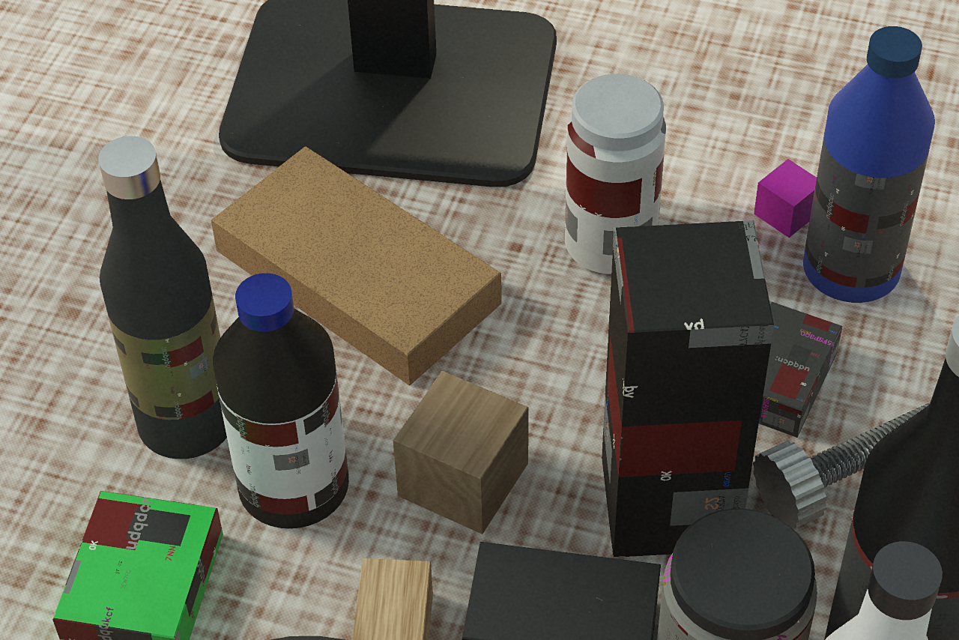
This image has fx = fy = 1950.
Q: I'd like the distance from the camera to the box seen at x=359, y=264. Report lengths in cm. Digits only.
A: 124
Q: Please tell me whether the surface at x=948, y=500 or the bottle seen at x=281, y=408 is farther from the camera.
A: bottle seen at x=281, y=408
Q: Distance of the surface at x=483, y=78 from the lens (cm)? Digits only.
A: 137
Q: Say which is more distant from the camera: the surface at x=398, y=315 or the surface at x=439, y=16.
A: surface at x=439, y=16
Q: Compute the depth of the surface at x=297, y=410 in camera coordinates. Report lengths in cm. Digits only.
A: 107
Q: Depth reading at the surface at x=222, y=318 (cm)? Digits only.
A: 125
